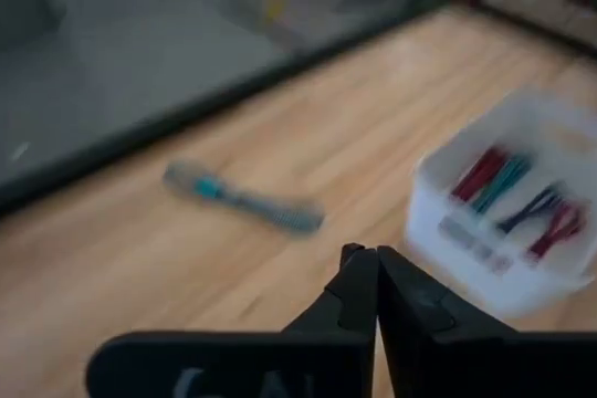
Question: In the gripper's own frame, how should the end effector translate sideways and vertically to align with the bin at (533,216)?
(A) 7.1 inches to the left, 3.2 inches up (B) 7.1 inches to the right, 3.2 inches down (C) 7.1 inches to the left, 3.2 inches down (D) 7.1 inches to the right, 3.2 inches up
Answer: B

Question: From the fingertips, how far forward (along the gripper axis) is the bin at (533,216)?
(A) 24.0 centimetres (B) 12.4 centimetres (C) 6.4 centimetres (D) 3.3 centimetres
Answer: A

